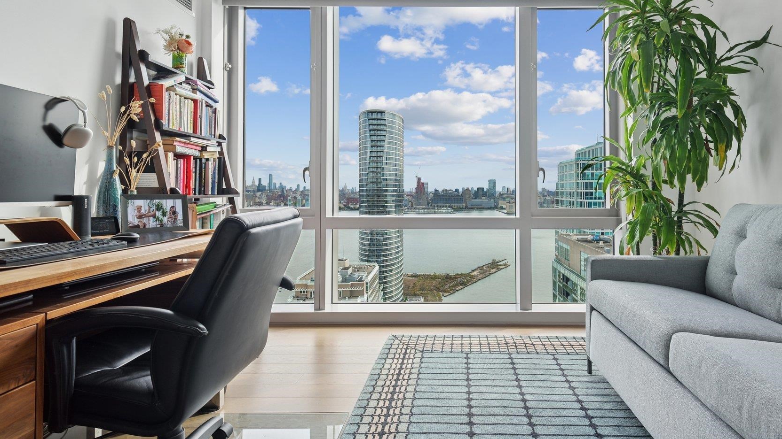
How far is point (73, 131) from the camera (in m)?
2.394
